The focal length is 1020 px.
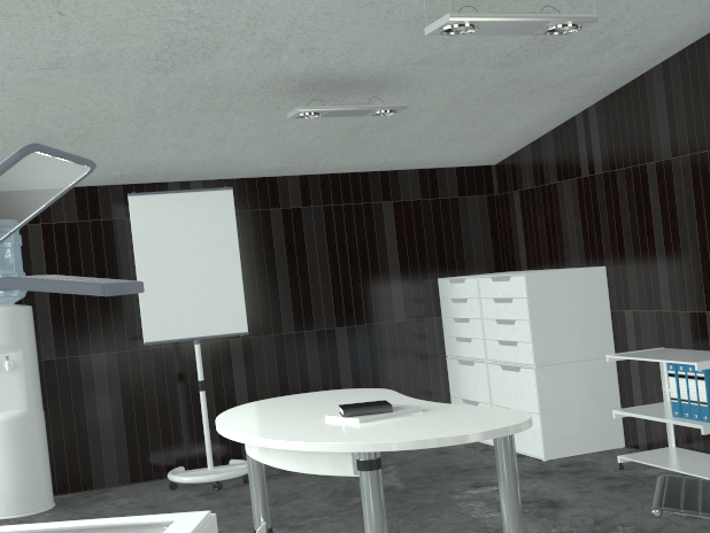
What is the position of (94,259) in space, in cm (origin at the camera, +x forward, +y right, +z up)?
(669, -171, 5)

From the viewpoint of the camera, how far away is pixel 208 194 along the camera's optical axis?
6.55 metres

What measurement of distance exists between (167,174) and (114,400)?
1528 mm

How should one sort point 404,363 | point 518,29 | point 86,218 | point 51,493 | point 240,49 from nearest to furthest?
point 518,29
point 240,49
point 51,493
point 86,218
point 404,363

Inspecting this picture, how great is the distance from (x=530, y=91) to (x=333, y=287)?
6.86 ft

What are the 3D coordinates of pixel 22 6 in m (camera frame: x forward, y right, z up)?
(3.97, -1.29, 1.01)

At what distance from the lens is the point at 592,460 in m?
6.22

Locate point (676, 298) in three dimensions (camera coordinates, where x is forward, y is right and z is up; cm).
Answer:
(586, 185, -18)

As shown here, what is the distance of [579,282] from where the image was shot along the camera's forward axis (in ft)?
21.0

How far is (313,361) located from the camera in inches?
283

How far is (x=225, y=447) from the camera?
6.96 m

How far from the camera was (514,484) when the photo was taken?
138 inches

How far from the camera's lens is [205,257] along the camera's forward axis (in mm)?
6532

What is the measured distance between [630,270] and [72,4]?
374 cm

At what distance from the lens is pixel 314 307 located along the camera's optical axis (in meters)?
7.20

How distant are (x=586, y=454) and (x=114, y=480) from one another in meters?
3.06

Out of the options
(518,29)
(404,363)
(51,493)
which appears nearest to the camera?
(518,29)

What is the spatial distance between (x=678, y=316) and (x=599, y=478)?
1038 mm

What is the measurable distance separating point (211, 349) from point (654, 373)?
2.90 m

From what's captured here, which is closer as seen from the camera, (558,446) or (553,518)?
(553,518)

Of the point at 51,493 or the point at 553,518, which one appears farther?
the point at 51,493

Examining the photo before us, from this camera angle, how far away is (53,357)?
6584 mm
